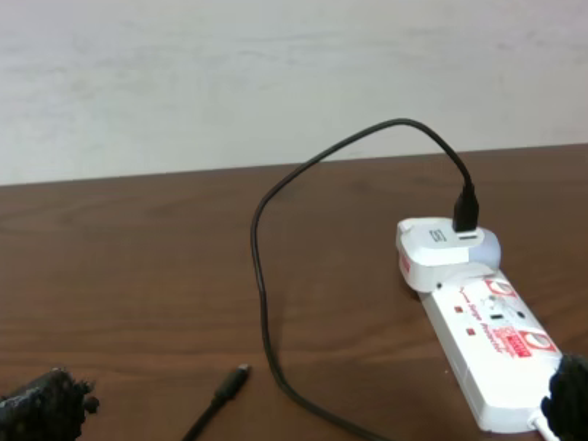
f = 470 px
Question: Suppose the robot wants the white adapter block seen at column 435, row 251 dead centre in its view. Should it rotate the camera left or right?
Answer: Right

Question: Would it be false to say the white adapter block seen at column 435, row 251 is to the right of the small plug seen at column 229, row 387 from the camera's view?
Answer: No

